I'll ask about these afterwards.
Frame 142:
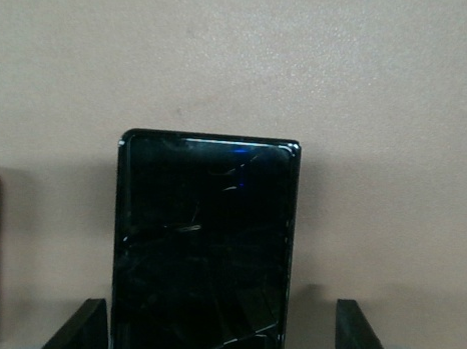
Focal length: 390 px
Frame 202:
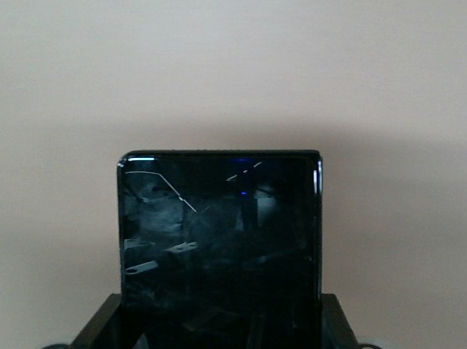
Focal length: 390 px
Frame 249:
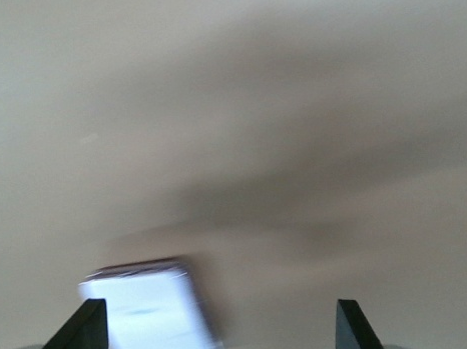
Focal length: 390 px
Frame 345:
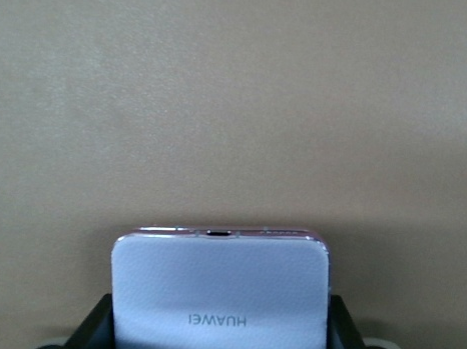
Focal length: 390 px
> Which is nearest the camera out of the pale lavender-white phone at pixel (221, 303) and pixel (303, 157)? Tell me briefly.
The pale lavender-white phone at pixel (221, 303), it seems.
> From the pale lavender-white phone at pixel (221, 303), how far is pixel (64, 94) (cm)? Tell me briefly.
Close to 9.9 cm.
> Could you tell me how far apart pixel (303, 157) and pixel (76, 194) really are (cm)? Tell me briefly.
About 9.1 cm apart.
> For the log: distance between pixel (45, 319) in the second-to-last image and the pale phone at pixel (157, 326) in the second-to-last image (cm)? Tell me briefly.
Somewhere around 10.2 cm.
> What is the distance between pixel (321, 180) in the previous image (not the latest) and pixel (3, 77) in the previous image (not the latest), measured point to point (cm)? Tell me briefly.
Best guess: 19.9 cm.
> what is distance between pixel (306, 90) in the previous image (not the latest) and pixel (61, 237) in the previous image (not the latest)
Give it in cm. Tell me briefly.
That's roughly 19.5 cm.
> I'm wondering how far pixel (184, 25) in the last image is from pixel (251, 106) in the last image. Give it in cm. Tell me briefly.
Straight line: 4.2 cm.
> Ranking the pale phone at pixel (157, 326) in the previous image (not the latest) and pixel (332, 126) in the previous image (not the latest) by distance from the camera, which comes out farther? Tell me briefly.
The pale phone at pixel (157, 326) in the previous image (not the latest) is more distant.
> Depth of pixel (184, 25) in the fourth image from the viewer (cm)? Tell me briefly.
15.4 cm from the camera.
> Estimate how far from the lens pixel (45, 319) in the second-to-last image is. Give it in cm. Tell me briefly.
Around 31.1 cm.
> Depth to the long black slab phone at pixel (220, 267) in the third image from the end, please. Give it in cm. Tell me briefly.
13.1 cm, roughly.
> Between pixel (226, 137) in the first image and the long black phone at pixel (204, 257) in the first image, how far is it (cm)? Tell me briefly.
~4.7 cm
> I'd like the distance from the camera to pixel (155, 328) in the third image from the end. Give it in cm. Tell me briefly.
About 13.4 cm from the camera.
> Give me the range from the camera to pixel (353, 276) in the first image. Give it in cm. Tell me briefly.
That's 16.5 cm.
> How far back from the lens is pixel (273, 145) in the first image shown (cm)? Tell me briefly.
14.5 cm, roughly.
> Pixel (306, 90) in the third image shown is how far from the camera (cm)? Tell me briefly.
Approximately 20.9 cm.
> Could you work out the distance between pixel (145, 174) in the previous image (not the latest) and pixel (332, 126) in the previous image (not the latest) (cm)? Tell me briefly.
The distance is about 11.7 cm.
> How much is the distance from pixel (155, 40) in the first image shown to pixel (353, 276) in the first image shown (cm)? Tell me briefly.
Around 12.8 cm, point to point.
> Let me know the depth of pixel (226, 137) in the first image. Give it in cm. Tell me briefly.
Roughly 14.8 cm.
